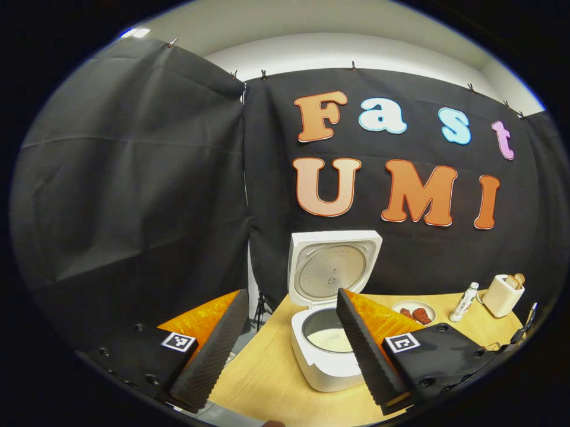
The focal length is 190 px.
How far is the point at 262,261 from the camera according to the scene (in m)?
1.034

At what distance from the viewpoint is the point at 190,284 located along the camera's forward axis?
2.120ft

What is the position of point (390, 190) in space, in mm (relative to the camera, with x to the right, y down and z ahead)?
(461, -115, 732)

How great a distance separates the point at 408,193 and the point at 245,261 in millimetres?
901

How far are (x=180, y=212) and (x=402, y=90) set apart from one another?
1207 millimetres

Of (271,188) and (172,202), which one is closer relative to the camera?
(172,202)

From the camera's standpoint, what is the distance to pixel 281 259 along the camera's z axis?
101.5 cm

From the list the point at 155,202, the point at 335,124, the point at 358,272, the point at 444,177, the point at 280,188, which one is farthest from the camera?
the point at 280,188

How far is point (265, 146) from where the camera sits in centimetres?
95.4

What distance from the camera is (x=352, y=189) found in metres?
0.802

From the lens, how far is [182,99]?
575 millimetres

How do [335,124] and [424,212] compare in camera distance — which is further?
[335,124]

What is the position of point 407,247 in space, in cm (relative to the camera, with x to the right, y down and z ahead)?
(55.5, 17.3, 72.1)

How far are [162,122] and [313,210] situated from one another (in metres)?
0.790

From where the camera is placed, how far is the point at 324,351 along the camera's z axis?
1.007 ft

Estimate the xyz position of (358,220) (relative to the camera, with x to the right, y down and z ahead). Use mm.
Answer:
(329, 35, 808)

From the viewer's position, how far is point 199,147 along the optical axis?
703 mm

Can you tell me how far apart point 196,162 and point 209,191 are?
159 millimetres

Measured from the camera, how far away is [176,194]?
0.610 metres

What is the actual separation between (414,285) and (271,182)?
0.950 metres

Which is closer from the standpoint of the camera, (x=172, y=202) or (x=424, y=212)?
(x=172, y=202)

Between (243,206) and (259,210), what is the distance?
0.090 m

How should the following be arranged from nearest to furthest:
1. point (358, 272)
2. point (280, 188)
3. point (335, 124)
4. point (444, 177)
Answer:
1. point (358, 272)
2. point (444, 177)
3. point (335, 124)
4. point (280, 188)
